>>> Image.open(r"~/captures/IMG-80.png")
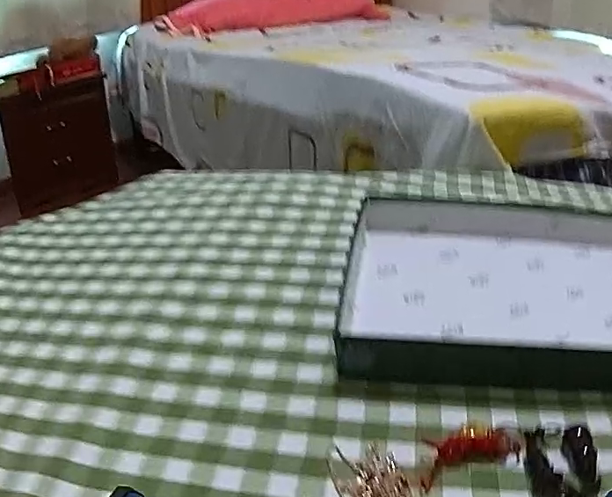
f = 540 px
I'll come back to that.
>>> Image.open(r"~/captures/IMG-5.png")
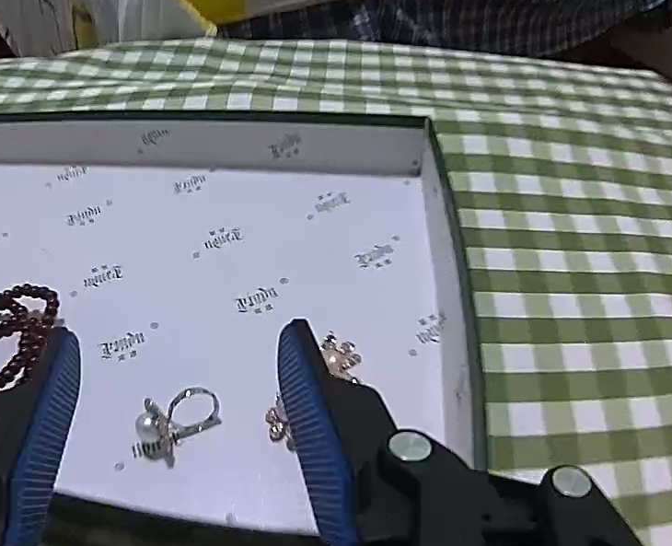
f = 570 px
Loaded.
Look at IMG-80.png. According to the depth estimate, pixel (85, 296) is 42.7 cm from the camera.
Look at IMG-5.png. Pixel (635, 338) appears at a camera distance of 23.8 cm.
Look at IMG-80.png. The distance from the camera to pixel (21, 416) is 30.4 cm.
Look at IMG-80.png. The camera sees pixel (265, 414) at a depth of 29.6 cm.
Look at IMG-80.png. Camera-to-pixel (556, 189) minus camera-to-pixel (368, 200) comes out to 14.7 cm.
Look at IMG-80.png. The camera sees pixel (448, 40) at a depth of 146.9 cm.
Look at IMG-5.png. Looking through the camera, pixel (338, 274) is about 25.5 cm away.
